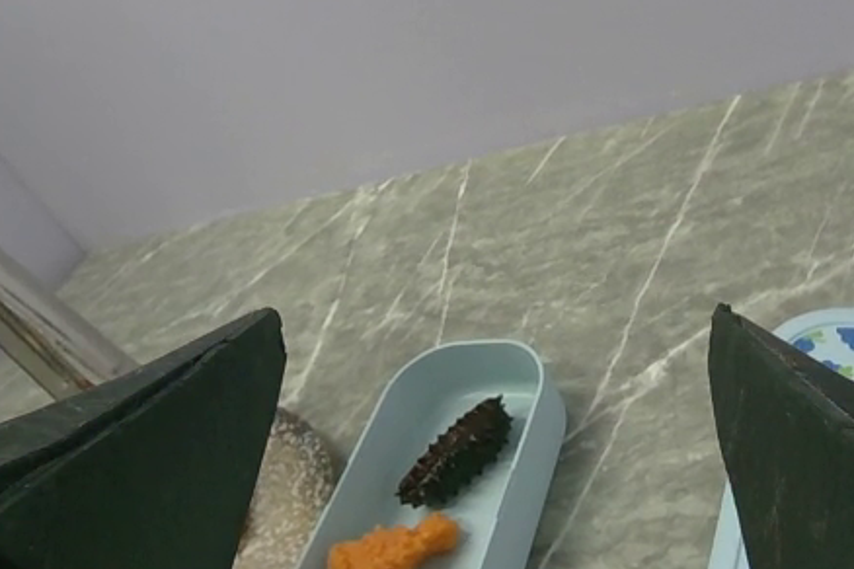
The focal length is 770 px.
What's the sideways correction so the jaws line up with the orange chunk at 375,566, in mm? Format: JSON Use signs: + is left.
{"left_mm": 60}
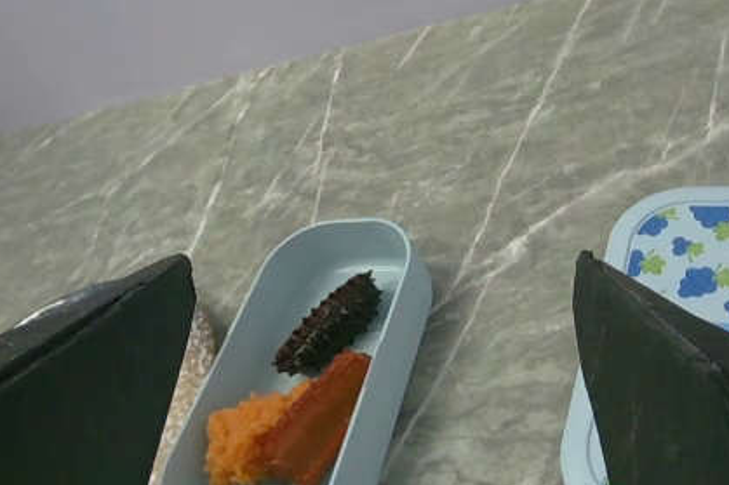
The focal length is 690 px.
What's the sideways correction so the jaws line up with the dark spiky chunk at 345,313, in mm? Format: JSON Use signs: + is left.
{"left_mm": 28}
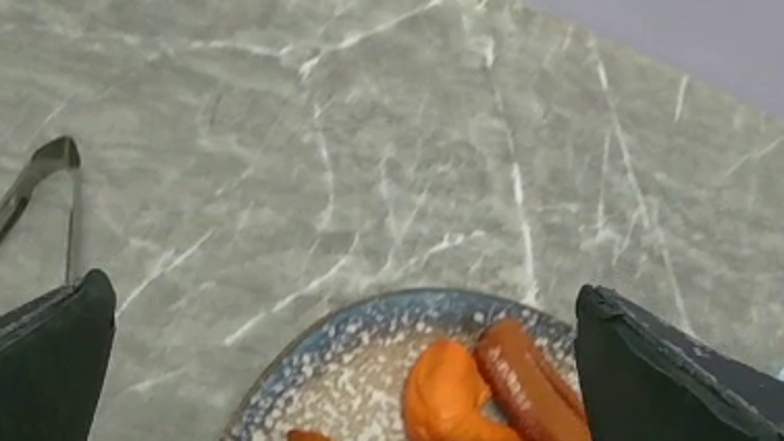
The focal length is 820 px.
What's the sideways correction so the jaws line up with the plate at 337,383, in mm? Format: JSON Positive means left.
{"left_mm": 11}
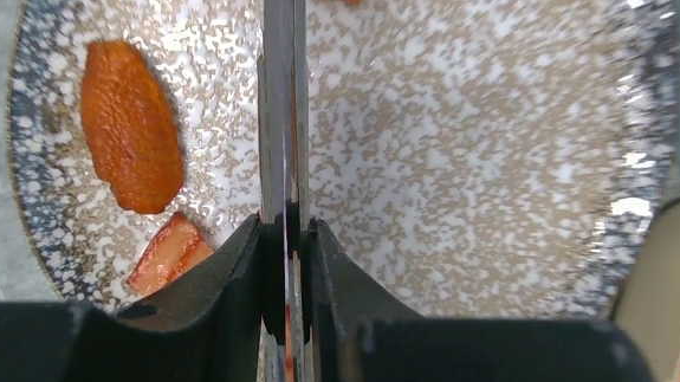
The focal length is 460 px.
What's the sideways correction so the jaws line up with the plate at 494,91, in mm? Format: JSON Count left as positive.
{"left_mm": -87}
